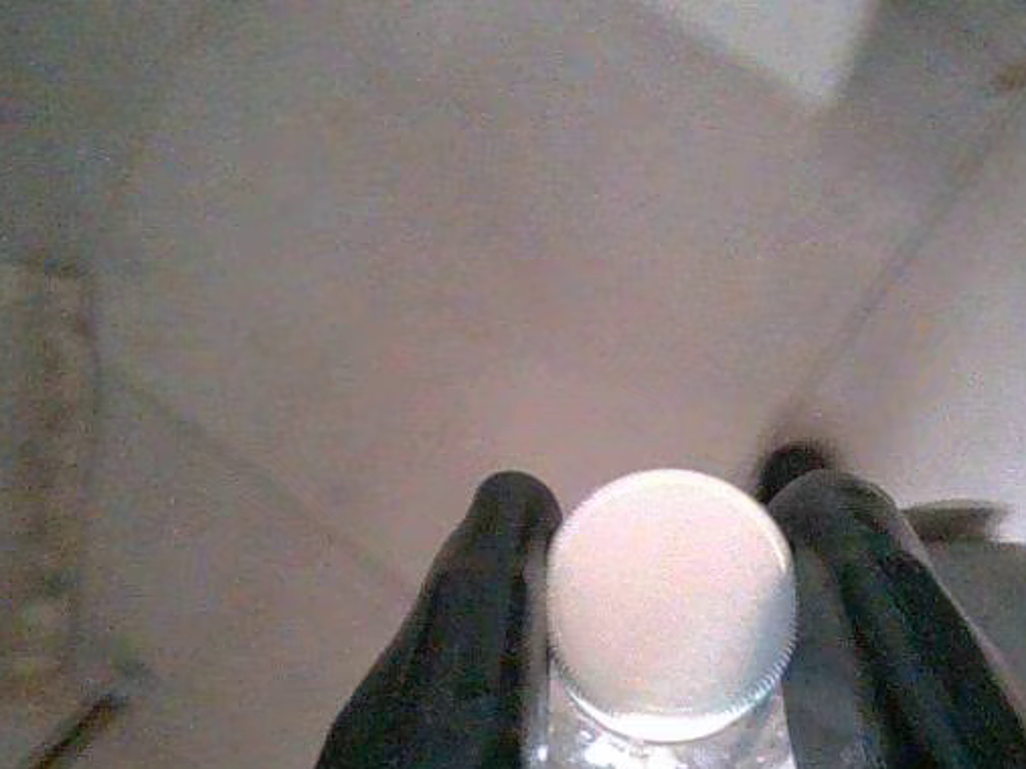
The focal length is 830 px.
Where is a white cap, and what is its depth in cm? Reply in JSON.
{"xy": [668, 597], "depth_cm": 8.4}
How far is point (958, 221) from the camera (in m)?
0.58
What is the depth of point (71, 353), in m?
0.76
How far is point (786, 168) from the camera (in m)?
0.59
